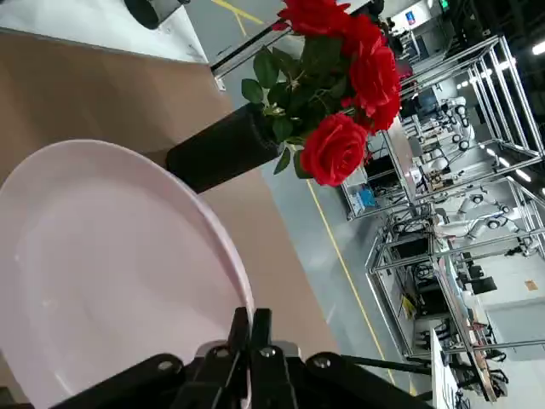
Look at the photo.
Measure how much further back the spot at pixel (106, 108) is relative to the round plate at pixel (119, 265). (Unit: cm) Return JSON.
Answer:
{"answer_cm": 32.3}
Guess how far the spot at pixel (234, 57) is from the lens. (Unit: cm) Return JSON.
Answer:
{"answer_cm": 77.0}
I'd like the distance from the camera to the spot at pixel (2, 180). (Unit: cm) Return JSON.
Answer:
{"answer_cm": 35.8}
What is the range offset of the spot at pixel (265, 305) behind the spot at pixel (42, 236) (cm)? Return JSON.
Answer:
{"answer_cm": 50.1}
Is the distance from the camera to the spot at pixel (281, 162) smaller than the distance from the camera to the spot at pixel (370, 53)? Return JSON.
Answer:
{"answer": false}
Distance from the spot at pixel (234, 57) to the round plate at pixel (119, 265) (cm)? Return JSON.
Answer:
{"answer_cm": 69.9}
